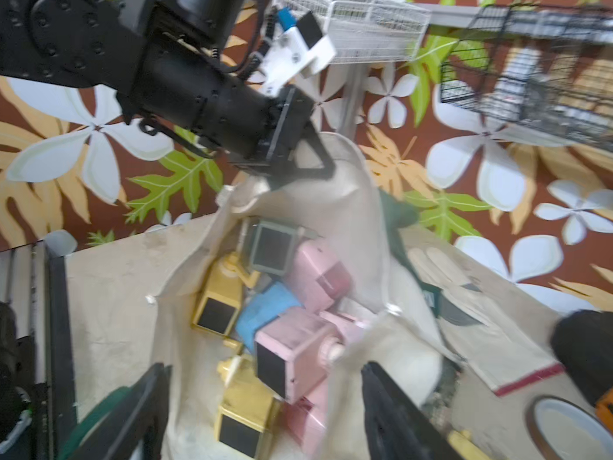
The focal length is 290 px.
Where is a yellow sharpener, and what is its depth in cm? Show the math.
Position in the image: (249, 406)
Opposite edges: (219, 406), (280, 409)
Span in pixels = √((280 − 219)² + (409 − 406)²) = 61 px
True span ≈ 6.2 cm
Distance = focal length × true span ÷ span in pixels = 290 × 6.2 ÷ 61 = 29.5 cm
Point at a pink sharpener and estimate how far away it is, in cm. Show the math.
Position in the image: (319, 281)
Opposite edges: (293, 292), (338, 258)
Span in pixels = √((338 − 293)² + (292 − 258)²) = 56 px
True span ≈ 7.2 cm
Distance = focal length × true span ÷ span in pixels = 290 × 7.2 ÷ 56 = 37.3 cm
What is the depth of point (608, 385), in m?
0.355
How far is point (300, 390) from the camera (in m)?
0.286
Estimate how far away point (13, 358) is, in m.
0.258
